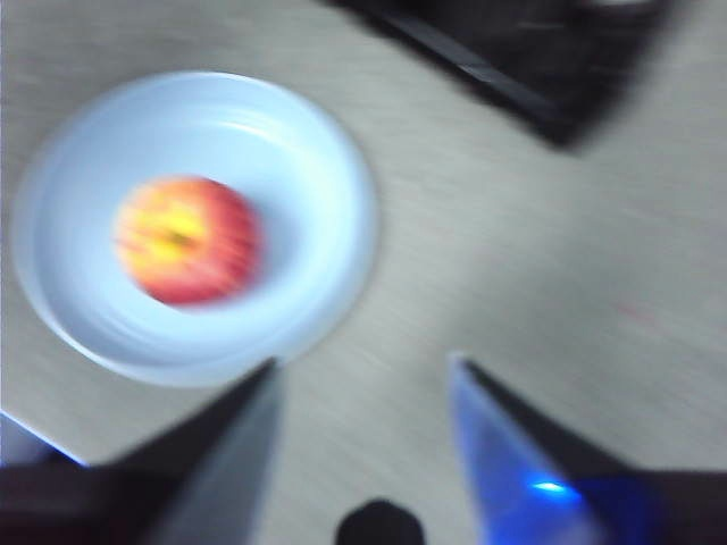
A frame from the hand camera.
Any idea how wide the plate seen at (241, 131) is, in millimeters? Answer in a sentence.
The physical width of the plate seen at (241, 131) comes out to 226 mm.
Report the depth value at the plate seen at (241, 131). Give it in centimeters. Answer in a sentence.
Looking through the camera, the plate seen at (241, 131) is about 35.0 cm away.
